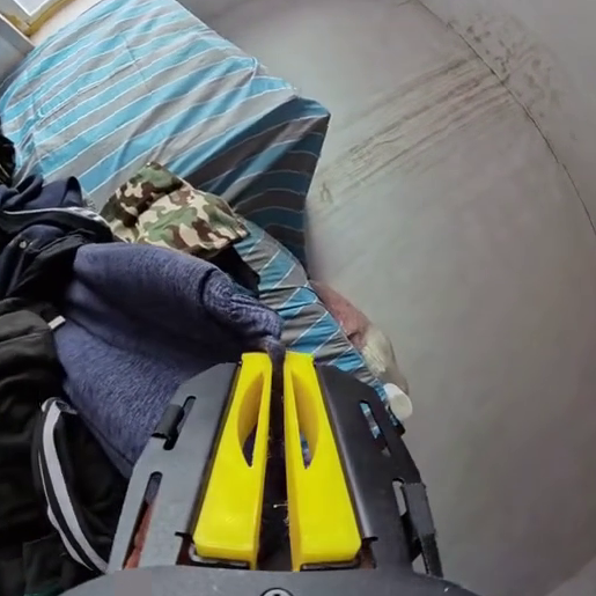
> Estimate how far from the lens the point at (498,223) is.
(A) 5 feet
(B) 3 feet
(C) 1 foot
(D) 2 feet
(A)
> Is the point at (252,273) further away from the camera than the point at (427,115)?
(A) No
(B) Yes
(A)
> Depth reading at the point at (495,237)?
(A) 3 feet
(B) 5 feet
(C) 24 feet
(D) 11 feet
(B)
